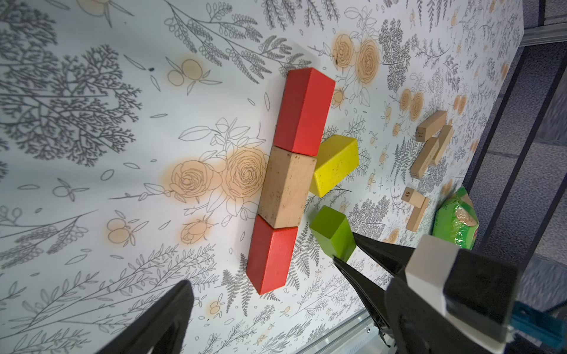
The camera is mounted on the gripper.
**Question:** width of the red block at (308, 93)?
**Answer:** ~0.038 m.

**Question:** Give the depth of the green block at (329, 226) relative to the camera.
**Answer:** ~0.209 m.

**Question:** how long the tan block at (290, 166) in real life
**Answer:** ~0.059 m.

**Question:** Before the grasp: does the tan block at (290, 166) fit within a 0.09 m grip aperture?
**Answer:** Yes.

**Question:** how far away is the red block at (308, 93) from the camera in this shot
**Answer:** ~0.145 m.

**Question:** If I drew a straight line from the yellow block at (337, 156) to the red block at (308, 93), how long would it be?
**Answer:** ~0.064 m.

